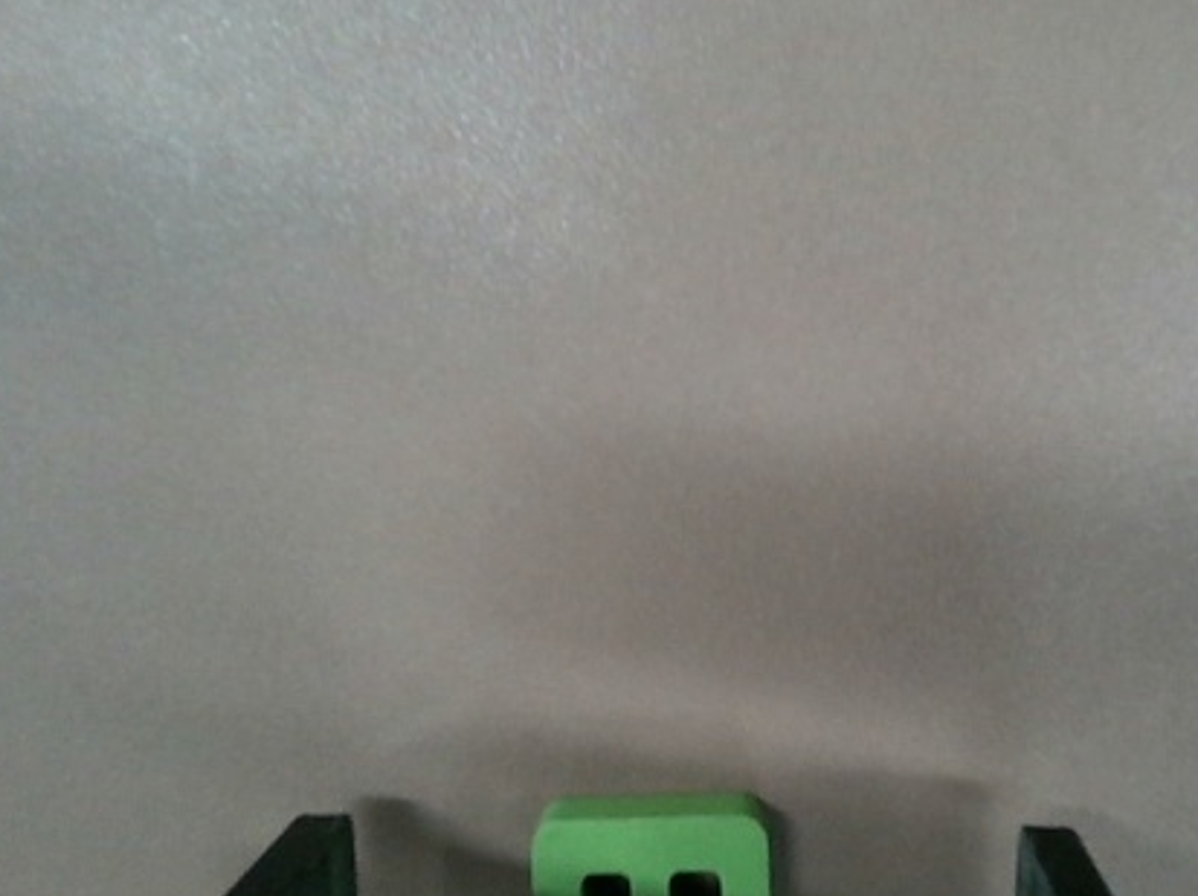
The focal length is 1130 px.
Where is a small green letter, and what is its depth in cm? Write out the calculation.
Pixel: (662, 882)
Endpoints: (535, 893), (770, 893)
Span in pixels = 770 − 535 = 235 px
Actual span ≈ 3.1 cm
Depth = focal length × actual span / span in pixels = 1130 × 3.1 / 235 = 14.9 cm
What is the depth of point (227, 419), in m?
0.147
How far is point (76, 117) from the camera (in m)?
0.142
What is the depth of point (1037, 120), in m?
0.143
